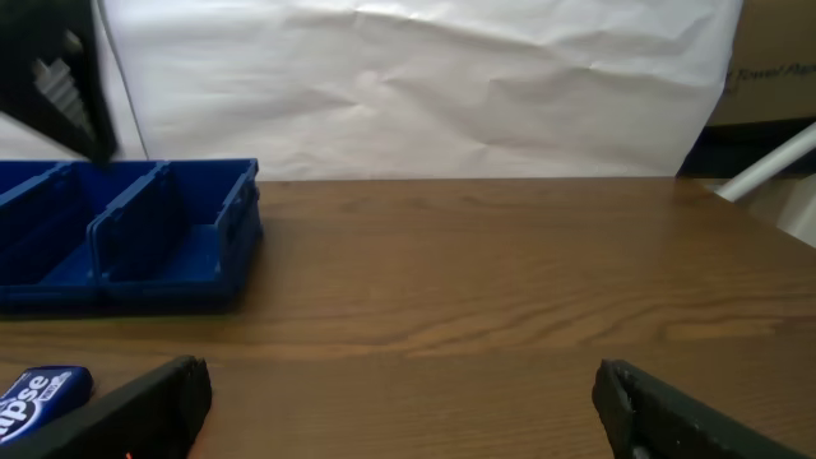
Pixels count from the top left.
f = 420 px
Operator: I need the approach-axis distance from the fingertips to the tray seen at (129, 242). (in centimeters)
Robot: It's 23.9cm.
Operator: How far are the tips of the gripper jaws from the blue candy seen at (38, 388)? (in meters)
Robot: About 0.291m straight-line.
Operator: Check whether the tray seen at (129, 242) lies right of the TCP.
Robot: No.
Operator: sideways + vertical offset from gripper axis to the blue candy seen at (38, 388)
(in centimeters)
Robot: Shift 23.4cm left and 13.6cm down.
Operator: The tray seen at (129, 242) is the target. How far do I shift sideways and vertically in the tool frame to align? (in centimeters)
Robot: Move the gripper 24.8cm left and 10.6cm down.
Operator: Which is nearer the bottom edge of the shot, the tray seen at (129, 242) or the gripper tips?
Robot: The gripper tips are closer to the bottom edge than the tray seen at (129, 242).
